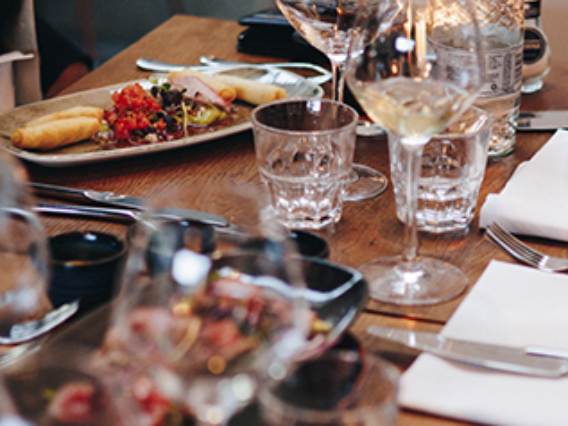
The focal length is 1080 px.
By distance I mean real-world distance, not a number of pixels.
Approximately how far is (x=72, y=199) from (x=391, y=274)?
0.42 meters

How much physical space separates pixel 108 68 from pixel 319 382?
3.51 feet

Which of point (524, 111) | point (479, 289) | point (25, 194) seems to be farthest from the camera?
point (524, 111)

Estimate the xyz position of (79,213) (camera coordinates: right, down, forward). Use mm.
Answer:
(-233, 3, 1291)

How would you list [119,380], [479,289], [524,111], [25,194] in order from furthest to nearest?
[524,111] → [25,194] → [479,289] → [119,380]

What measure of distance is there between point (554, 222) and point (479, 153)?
119mm

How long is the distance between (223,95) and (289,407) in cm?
85

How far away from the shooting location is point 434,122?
1081 mm

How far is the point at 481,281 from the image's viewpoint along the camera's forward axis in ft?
3.66

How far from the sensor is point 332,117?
4.17 feet

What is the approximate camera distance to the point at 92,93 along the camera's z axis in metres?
1.62

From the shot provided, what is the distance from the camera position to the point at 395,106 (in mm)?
1094

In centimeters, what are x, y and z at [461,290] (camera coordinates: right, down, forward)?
(18, 8, 112)

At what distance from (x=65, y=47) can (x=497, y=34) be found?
3.71 feet

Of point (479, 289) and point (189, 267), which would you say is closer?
point (189, 267)

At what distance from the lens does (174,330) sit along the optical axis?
70 centimetres

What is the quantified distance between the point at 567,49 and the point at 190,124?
1516 millimetres

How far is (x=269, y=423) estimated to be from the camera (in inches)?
30.1

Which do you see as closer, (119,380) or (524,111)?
(119,380)

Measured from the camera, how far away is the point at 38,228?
926 millimetres

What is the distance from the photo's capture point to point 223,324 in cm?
72

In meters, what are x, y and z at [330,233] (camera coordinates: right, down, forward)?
(0.05, 0.02, 1.27)

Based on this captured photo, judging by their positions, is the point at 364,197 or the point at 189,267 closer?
the point at 189,267
